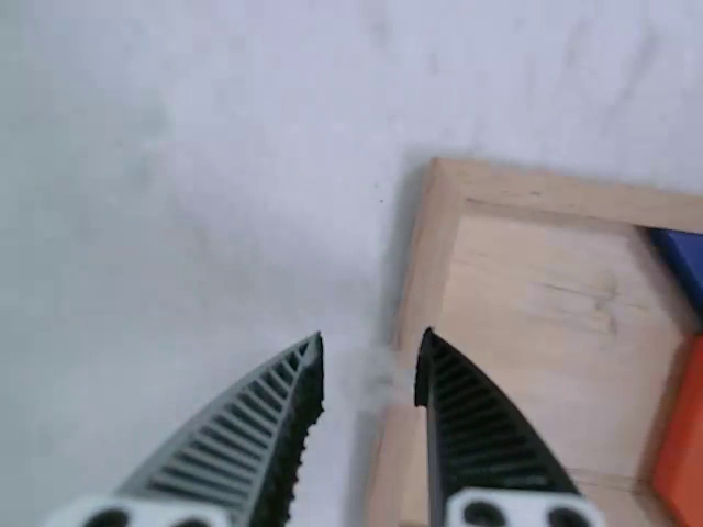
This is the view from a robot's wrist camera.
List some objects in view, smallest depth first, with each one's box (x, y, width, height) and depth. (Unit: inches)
- blue block: [649, 229, 54, 89]; 5.1 in
- wooden tray: [368, 160, 335, 367]; 5.4 in
- orange block: [654, 337, 49, 190]; 5.5 in

